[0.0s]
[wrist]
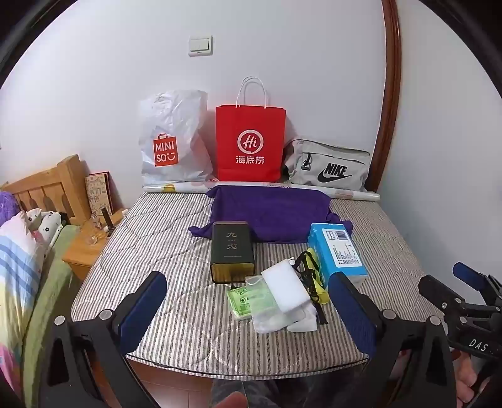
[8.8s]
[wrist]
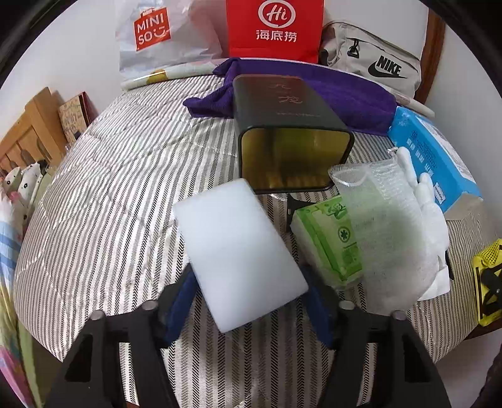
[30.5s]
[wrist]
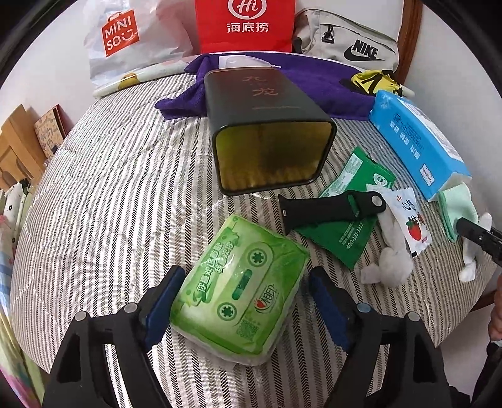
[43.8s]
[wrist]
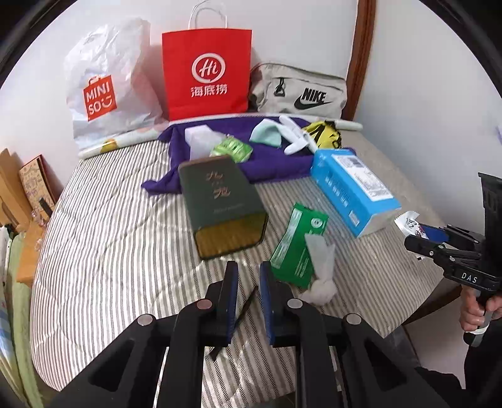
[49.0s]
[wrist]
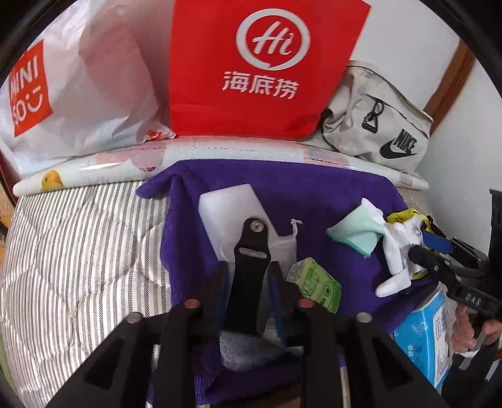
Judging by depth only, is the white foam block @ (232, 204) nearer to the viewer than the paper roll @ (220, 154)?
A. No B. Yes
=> B
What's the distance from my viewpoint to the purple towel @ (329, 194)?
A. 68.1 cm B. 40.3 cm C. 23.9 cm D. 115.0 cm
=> C
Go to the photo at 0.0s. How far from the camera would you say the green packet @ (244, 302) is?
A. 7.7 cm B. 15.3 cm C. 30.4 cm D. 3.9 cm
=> C
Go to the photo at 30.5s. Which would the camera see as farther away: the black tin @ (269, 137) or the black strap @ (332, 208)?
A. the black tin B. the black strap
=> B
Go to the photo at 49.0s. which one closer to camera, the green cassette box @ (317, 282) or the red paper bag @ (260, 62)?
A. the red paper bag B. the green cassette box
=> B
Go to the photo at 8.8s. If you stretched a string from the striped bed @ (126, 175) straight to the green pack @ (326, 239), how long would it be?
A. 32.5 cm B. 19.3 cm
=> B
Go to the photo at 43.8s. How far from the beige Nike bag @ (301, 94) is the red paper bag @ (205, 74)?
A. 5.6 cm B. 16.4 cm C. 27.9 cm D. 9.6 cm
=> C
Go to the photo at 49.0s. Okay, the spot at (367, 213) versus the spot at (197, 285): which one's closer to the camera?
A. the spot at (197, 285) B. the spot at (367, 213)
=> A
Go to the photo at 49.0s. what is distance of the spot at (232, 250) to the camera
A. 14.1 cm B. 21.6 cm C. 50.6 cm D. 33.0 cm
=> A
